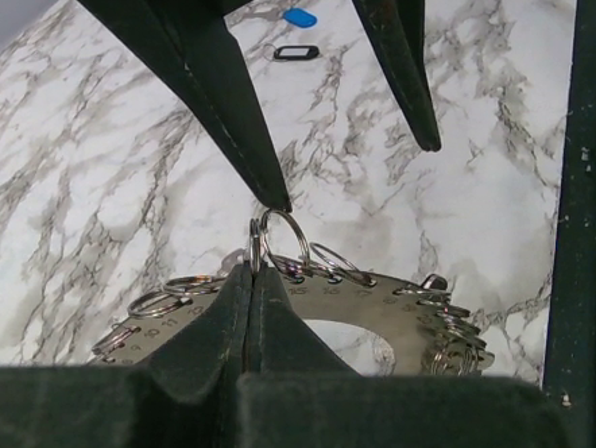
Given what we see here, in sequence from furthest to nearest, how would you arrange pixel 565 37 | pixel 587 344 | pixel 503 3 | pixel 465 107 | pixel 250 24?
pixel 250 24
pixel 503 3
pixel 565 37
pixel 465 107
pixel 587 344

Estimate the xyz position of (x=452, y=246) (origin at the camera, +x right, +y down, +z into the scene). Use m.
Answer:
(0.102, 0.015, 0.352)

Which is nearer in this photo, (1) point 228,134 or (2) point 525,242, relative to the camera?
(1) point 228,134

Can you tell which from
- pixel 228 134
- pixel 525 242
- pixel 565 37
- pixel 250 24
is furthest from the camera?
pixel 250 24

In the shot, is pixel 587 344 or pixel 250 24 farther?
pixel 250 24

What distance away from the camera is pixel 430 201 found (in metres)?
0.380

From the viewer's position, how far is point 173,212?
429 millimetres

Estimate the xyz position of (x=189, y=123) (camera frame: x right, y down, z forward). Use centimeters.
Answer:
(-10.5, -9.7, 50.3)

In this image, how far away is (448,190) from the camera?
1.255 feet

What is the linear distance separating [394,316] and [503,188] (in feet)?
0.797

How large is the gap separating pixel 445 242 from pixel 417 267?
28 mm

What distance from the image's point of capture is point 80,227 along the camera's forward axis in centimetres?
44.1

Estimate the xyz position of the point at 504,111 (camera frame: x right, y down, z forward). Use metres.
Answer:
(0.164, -0.090, 0.423)

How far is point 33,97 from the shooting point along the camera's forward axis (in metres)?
0.606

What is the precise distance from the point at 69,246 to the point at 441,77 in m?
0.350

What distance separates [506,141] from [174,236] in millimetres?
264

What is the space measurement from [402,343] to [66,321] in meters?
0.290

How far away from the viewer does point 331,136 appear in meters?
0.447

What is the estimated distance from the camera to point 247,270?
5.58 inches

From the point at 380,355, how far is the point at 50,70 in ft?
1.815

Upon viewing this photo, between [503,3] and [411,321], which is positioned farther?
[503,3]

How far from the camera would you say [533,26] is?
48.7 centimetres

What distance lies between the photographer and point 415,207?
380mm
